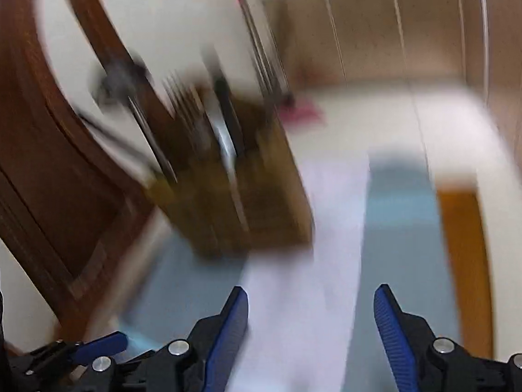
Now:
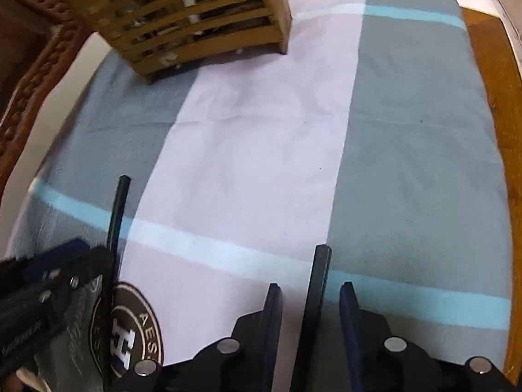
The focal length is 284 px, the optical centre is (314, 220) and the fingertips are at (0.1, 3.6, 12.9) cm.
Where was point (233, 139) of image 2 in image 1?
[278, 315]
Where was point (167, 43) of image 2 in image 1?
[223, 233]
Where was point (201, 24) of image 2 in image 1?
[248, 224]
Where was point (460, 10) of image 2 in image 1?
[437, 197]
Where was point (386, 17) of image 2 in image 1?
[379, 225]
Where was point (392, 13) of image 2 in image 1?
[383, 220]
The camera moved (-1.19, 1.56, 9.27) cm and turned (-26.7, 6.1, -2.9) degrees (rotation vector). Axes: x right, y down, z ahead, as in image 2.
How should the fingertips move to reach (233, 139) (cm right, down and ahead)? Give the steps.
Same point in image 1: (278, 315)
Lens distortion: too large to triangulate
Depth by eye ≈ 16.4 cm
Right of the camera ≈ -5.0 cm
Down from the camera ≈ -4.9 cm
Offset = (right, down, depth) − fingertips = (-5.0, -4.9, 16.4) − (0.1, 3.6, 12.9) = (-5.1, -8.5, 3.5) cm
If I closed now, would that point be between the fingertips? no
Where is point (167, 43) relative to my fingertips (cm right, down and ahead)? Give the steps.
Same point in image 1: (223, 233)
Lens distortion: too large to triangulate
Depth by eye ≈ 16.7 cm
Right of the camera ≈ -11.4 cm
Down from the camera ≈ -13.7 cm
Offset = (right, down, depth) − fingertips = (-11.4, -13.7, 16.7) − (0.1, 3.6, 12.9) = (-11.5, -17.3, 3.8) cm
If I closed now, would that point be between the fingertips? no
